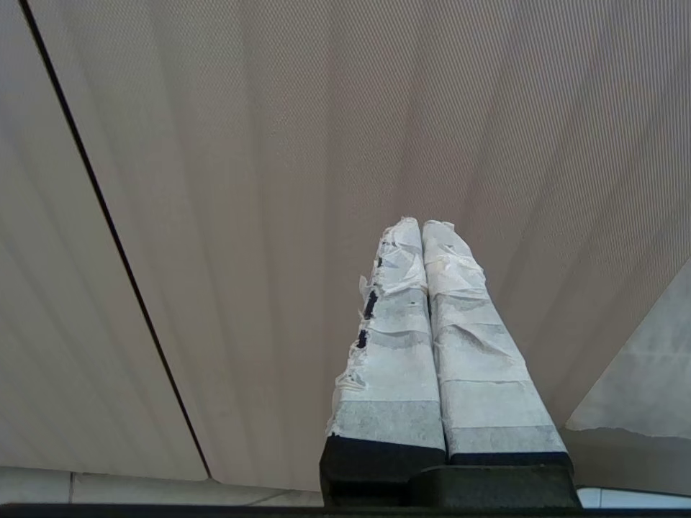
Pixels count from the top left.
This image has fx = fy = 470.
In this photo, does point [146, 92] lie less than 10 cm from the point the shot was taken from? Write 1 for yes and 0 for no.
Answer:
0
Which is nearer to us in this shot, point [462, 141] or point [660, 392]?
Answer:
point [462, 141]
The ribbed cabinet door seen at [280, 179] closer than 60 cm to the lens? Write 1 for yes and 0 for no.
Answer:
1
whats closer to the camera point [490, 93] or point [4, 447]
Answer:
point [490, 93]
